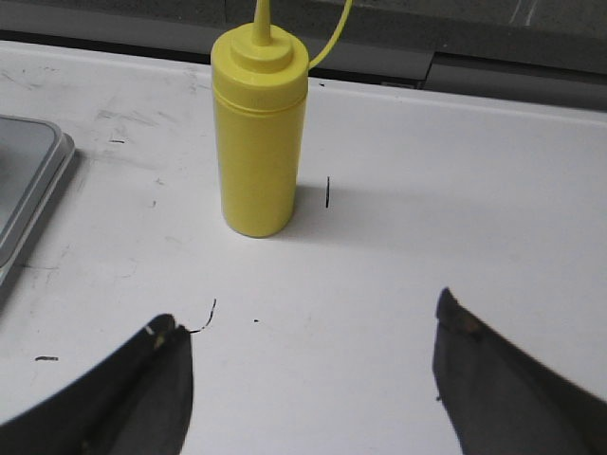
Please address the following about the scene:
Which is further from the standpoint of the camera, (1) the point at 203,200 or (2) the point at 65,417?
(1) the point at 203,200

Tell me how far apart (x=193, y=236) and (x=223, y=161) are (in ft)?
0.30

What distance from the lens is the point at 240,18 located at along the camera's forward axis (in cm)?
47.3

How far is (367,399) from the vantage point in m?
0.33

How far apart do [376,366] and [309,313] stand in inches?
2.47

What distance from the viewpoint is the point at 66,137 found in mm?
415

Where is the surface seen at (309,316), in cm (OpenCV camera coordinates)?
(0.7, 7.8, 36.3)

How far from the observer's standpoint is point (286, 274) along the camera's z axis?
1.258 feet

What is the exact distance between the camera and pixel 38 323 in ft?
1.12

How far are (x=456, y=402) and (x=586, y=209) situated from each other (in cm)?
42.8

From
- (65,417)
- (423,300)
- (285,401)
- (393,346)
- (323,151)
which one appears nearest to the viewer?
(65,417)

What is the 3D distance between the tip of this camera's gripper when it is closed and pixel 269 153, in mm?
212

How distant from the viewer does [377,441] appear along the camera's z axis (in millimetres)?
315

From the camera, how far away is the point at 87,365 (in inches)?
12.92

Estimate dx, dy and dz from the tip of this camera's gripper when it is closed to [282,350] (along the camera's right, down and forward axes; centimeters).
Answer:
(-1.7, 6.7, 22.9)

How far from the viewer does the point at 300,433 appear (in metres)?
0.31

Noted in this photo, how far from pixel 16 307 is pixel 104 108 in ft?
0.72

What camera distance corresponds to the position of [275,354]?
1.127ft

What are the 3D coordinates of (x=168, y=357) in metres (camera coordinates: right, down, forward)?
(-0.028, 0.030, 0.099)

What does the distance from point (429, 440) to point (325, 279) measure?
0.14 meters

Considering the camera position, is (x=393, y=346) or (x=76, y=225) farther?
(x=76, y=225)

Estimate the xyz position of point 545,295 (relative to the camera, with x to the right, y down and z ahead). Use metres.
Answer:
(0.204, 0.066, 0.392)

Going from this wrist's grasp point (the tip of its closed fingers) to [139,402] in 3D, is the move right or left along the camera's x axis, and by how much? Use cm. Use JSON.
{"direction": "left", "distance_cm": 3.2}

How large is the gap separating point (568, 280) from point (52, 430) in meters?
0.43

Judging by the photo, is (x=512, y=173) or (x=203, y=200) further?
(x=512, y=173)

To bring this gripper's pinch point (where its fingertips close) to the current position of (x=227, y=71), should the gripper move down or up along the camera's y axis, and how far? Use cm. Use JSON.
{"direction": "up", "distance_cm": 11.7}

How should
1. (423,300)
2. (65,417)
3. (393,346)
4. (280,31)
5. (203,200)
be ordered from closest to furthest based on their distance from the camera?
(65,417) < (280,31) < (393,346) < (423,300) < (203,200)
